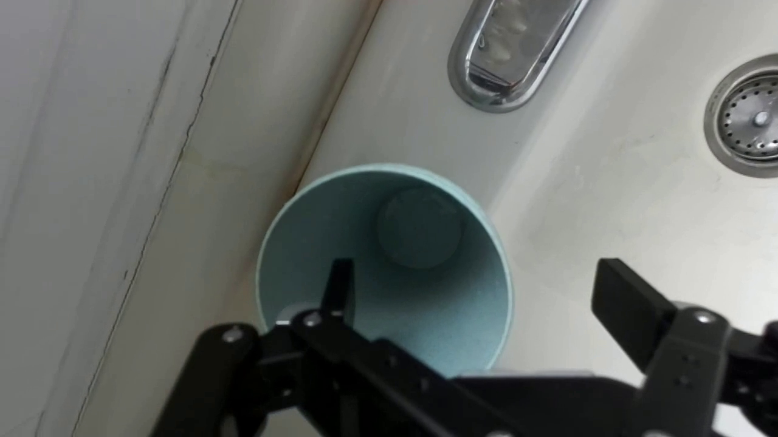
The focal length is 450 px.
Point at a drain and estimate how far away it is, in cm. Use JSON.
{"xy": [741, 113], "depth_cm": 42.9}
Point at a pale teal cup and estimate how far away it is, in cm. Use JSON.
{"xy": [382, 214], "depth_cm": 28.7}
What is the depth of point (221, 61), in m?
0.221
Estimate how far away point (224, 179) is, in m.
0.252
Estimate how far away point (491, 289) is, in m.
0.174
